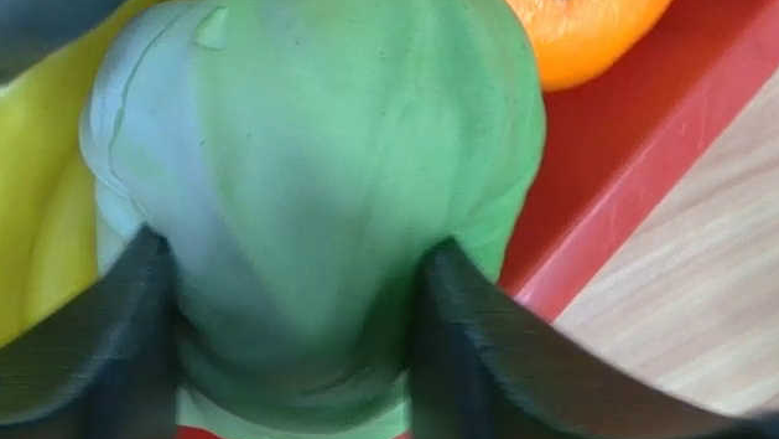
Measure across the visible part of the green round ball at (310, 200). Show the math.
Actual size ~ 7.3 cm
Endpoints: (98, 234), (537, 165)
Size in the image = sqrt((537 - 98)**2 + (234 - 165)**2) = 444 px
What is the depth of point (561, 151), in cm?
17.8
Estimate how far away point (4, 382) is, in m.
0.07
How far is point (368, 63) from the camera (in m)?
0.11
